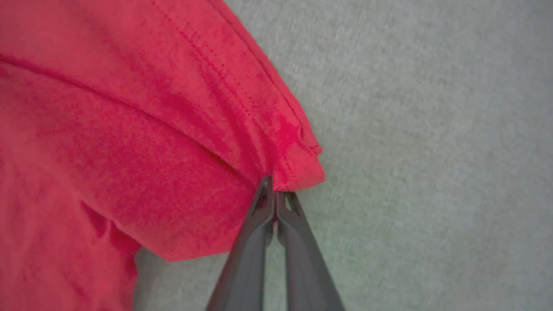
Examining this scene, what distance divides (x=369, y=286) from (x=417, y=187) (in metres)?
0.050

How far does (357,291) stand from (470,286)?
0.058 metres

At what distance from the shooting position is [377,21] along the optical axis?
3.69 inches

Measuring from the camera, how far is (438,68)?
0.317 ft

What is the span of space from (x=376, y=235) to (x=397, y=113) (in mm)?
56

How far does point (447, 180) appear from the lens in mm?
98

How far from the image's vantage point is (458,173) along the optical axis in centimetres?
9.8

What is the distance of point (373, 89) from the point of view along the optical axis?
0.095 m

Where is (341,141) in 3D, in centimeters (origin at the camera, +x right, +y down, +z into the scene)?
(2.8, -1.3, 9.5)

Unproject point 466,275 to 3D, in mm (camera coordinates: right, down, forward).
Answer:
(92, 51, 99)

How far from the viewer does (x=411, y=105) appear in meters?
0.096

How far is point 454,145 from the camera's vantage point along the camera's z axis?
0.321ft

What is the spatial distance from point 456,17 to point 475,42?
15 millimetres

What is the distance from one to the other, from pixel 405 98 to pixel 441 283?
8.9cm

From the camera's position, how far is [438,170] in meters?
0.098

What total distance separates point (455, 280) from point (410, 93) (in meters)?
0.091

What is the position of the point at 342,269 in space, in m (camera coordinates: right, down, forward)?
(0.029, 0.044, 0.095)

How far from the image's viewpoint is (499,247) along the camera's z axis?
100mm
